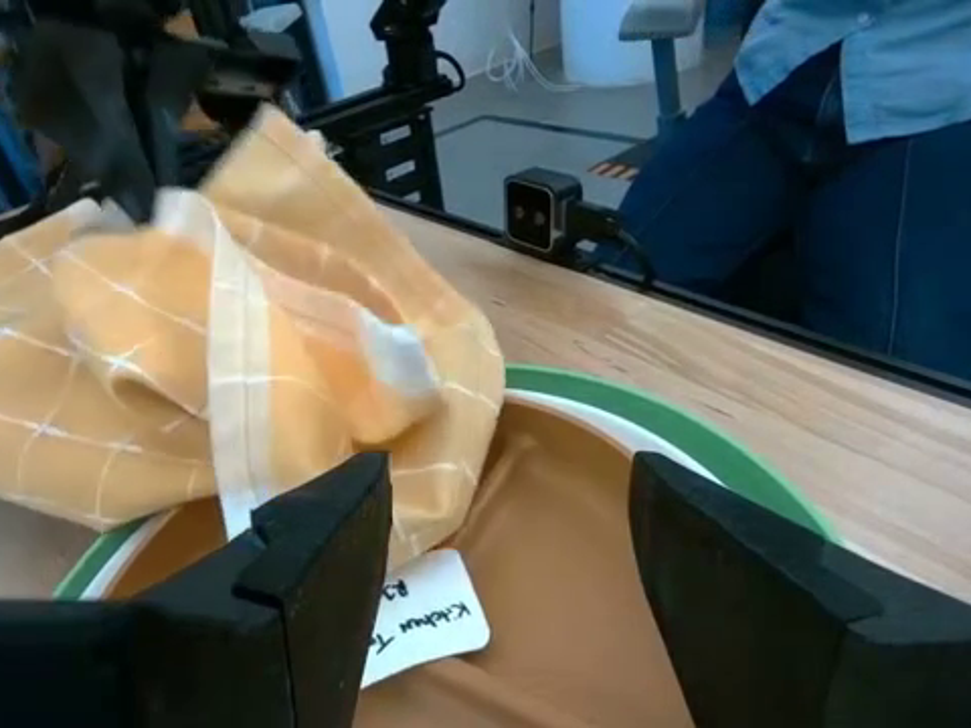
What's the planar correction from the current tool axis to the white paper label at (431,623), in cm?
left 1.0 and down 8.9

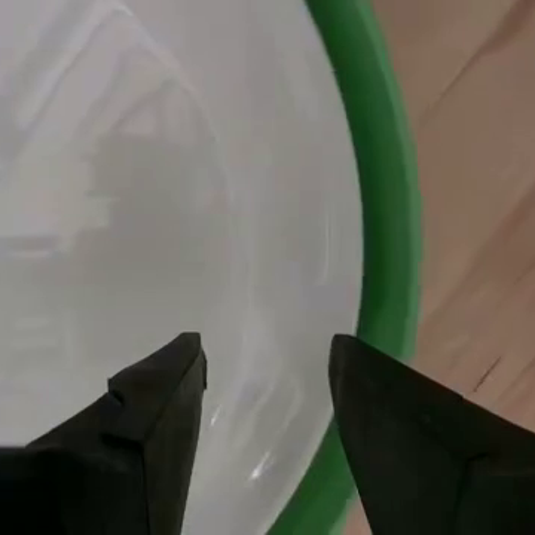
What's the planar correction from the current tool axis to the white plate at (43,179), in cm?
left 5.5 and up 3.5

